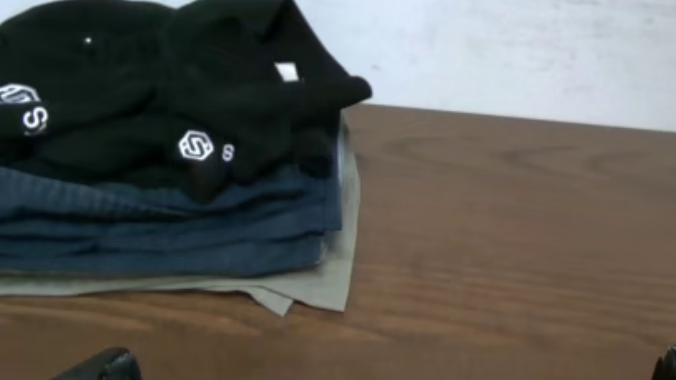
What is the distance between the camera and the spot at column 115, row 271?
Roughly 32.0 centimeters.

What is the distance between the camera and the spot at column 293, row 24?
Roughly 45.3 centimeters.

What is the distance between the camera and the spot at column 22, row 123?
Roughly 30.2 centimeters.

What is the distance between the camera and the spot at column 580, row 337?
Roughly 32.7 centimeters.

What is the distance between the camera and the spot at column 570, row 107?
Roughly 59.8 centimeters.

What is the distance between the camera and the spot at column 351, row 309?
Roughly 34.1 centimeters.

